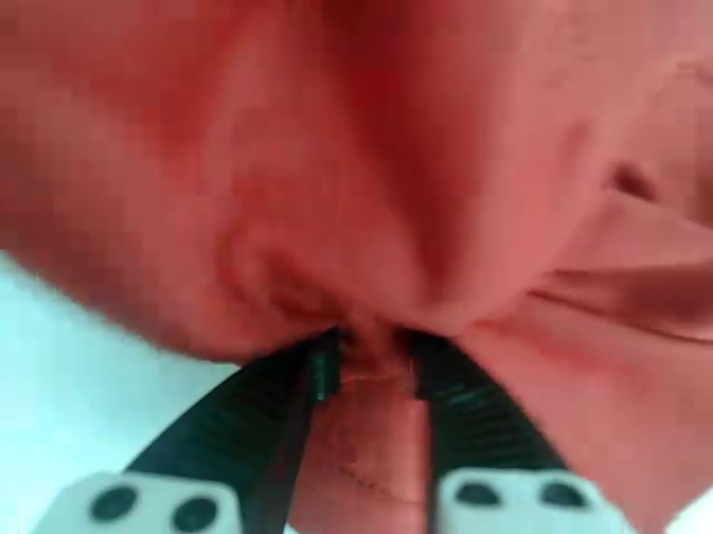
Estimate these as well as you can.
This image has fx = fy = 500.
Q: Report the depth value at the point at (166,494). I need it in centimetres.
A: 7.4 cm
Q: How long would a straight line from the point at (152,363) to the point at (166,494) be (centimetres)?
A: 5.3 cm
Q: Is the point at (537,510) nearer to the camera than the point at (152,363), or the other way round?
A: the point at (537,510)
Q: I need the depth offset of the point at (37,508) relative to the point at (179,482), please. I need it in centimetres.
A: 5.5 cm
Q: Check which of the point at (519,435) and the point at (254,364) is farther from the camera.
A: the point at (254,364)
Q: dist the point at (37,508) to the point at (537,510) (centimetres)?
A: 12.9 cm
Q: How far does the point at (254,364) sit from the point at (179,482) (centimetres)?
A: 3.7 cm
